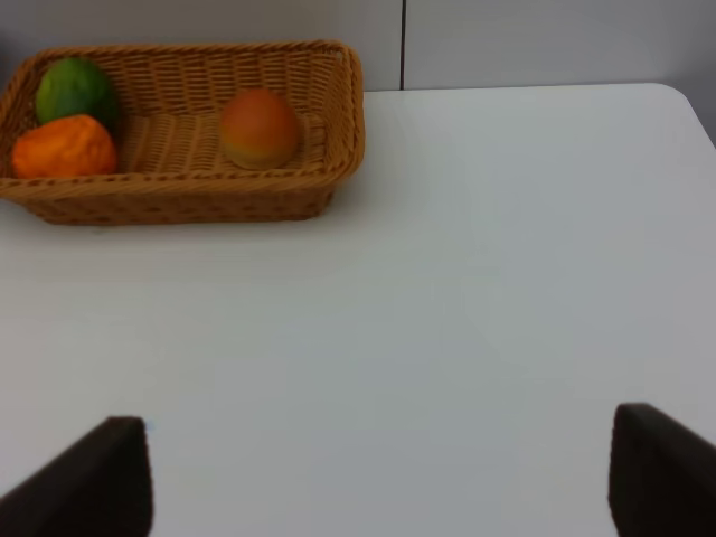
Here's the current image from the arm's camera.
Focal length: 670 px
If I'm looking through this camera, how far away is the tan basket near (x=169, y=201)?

20.1 in.

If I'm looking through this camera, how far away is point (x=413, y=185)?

22.5 in.

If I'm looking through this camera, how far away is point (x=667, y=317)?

18.2 in.

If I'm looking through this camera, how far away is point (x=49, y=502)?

3.7 in.

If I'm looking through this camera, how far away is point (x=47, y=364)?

17.9 in.

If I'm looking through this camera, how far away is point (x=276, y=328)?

18.4 in.

